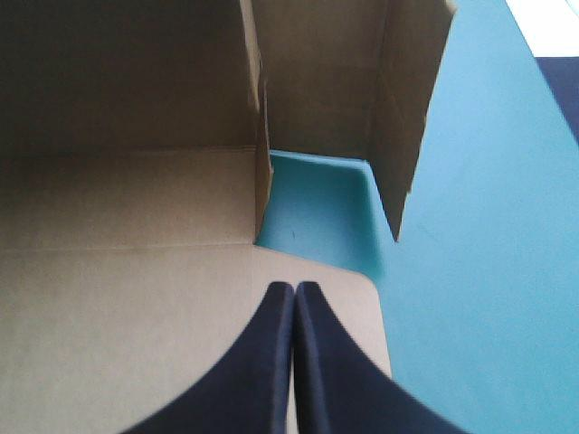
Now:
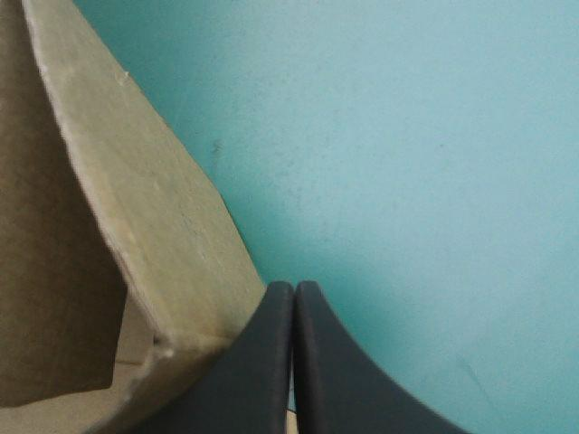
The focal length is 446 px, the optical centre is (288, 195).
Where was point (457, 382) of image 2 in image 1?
[424, 231]
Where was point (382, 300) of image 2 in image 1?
[371, 192]
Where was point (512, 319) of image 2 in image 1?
[448, 196]
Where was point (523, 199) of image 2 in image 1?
[440, 138]
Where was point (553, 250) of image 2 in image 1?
[462, 161]
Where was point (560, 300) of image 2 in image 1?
[472, 185]
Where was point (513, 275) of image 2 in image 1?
[444, 174]
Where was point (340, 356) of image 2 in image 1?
on the gripper
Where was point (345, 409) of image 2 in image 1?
on the gripper
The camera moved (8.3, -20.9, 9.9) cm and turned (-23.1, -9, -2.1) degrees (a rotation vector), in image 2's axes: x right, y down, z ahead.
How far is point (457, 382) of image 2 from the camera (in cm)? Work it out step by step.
In image 1: (424, 231)
Lens distortion: small
With the camera's turn undone = (424, 231) rotated by (23.1, 9, 2.1) degrees = (517, 49)
Disparity in y = 49 − 382 = -333 px
Pixels from centre = 49 − 195 = -146 px
Depth = (focal length × move down − pixels from centre × move ahead) ÷ disparity = (446 × (-20.9) − (-146) × 9.9) ÷ (-333) = (-9321.4 − (-1445.4)) ÷ (-333) = -7876 ÷ (-333) = 23.7 cm
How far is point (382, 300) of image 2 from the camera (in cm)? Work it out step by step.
In image 1: (371, 192)
Lens distortion: small
With the camera's turn undone = (371, 192) rotated by (23.1, 9, 2.1) degrees = (462, 1)
Disparity in y = 1 − 300 = -299 px
Pixels from centre = 1 − 195 = -194 px
Depth = (focal length × move down − pixels from centre × move ahead) ÷ disparity = (446 × (-20.9) − (-194) × 9.9) ÷ (-299) = (-9321.4 − (-1920.6)) ÷ (-299) = -7400.8 ÷ (-299) = 24.8 cm
